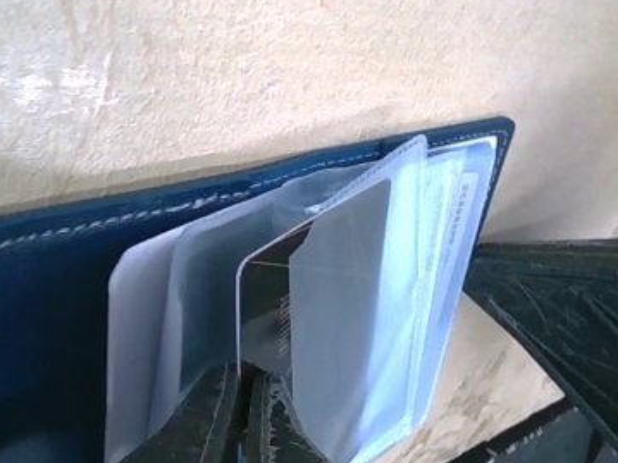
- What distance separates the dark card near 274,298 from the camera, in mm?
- Approximately 159 mm.
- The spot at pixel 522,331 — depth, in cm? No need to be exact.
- Approximately 23 cm.
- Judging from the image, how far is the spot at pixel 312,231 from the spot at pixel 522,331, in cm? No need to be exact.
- Approximately 10 cm.
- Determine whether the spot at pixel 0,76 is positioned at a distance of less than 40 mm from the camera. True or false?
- False.
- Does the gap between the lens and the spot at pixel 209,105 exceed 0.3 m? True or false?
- False.
